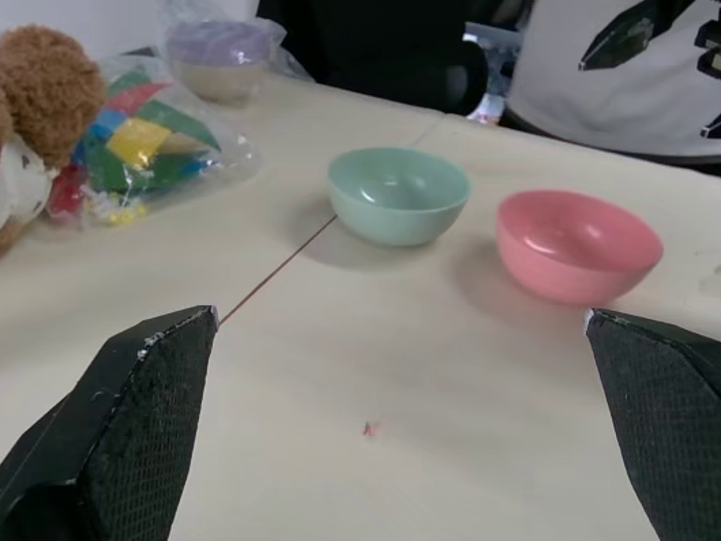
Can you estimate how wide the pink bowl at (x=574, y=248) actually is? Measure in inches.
4.9in.
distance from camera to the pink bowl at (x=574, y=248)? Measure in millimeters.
468mm.
